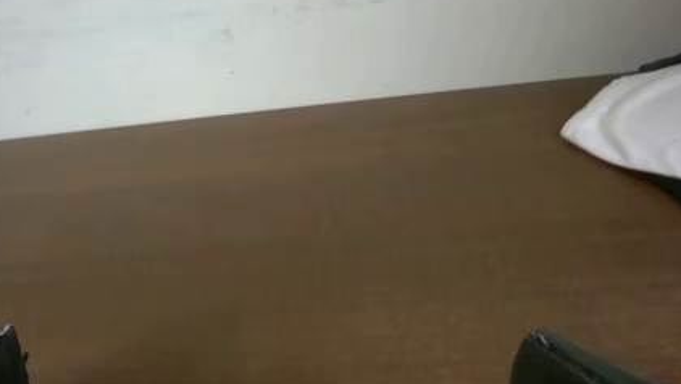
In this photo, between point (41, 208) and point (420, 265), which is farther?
point (41, 208)

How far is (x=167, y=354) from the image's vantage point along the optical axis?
318mm

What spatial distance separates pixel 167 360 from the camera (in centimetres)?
31.3

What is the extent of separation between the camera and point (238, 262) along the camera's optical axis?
1.271 feet

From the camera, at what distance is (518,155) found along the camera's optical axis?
0.491 meters

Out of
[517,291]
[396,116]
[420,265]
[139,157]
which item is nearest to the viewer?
[517,291]

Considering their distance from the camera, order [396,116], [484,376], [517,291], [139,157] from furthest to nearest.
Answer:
1. [396,116]
2. [139,157]
3. [517,291]
4. [484,376]

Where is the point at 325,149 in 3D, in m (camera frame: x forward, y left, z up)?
(0.531, 0.017, 0.044)

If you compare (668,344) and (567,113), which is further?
(567,113)

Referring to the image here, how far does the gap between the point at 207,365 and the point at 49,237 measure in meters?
0.221

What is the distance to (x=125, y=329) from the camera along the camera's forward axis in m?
0.336

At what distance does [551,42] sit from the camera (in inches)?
23.95

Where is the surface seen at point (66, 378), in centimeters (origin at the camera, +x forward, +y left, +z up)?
(30.4, 16.6, -11.4)

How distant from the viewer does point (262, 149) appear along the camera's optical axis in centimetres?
54.2

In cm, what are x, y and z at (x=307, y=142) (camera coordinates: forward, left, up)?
(54.5, 3.6, 5.2)

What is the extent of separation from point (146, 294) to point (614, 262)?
0.315 meters

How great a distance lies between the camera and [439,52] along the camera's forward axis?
0.604m

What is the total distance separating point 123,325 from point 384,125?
1.102ft

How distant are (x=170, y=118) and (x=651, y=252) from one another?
1.626 ft

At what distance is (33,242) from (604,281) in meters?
0.433

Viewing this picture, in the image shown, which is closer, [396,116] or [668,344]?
[668,344]

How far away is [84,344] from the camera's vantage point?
32.6 centimetres

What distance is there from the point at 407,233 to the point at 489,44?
301 millimetres
